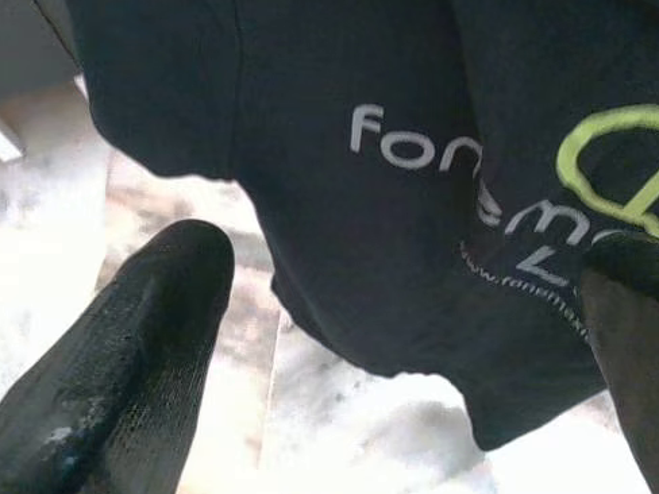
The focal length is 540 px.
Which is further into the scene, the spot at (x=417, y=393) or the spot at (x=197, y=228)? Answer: spot at (x=417, y=393)
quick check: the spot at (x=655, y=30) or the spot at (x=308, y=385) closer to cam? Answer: spot at (x=655, y=30)
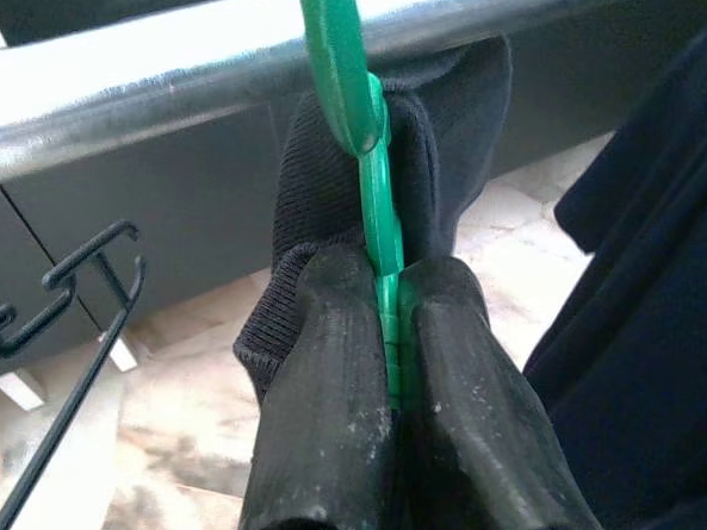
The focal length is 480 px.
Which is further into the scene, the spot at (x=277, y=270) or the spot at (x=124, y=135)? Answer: spot at (x=277, y=270)
